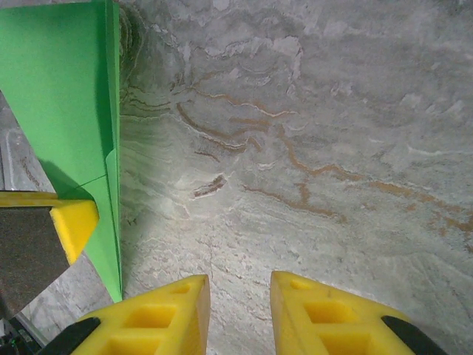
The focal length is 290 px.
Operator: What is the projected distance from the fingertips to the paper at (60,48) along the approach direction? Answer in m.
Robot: About 0.091 meters.
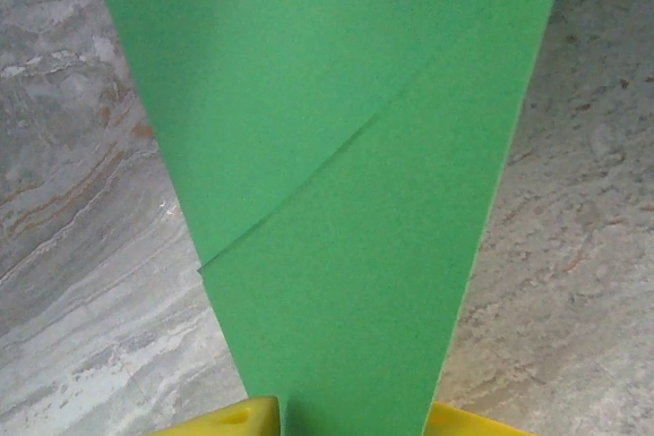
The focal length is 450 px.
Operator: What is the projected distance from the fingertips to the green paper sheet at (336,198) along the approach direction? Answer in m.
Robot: About 0.011 meters.
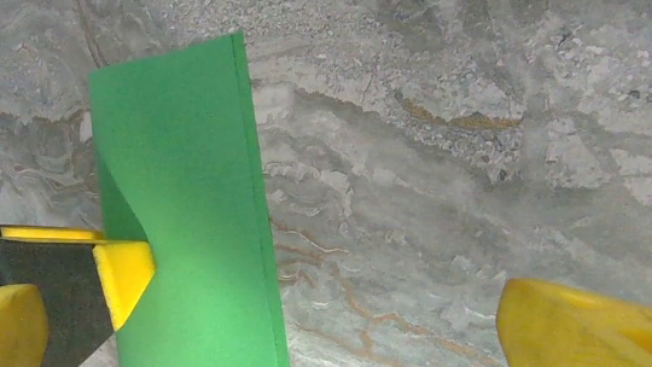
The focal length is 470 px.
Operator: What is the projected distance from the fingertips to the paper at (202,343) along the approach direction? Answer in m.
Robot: About 0.077 meters.
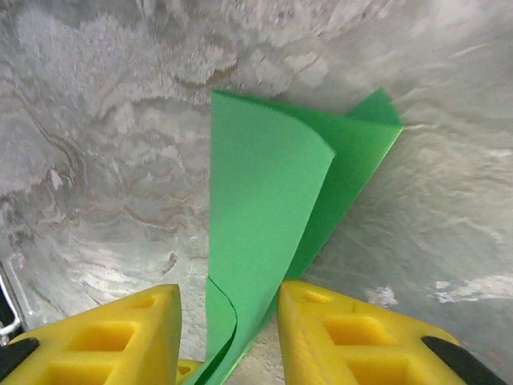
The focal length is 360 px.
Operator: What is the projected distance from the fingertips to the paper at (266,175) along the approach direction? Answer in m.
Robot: About 0.055 meters.
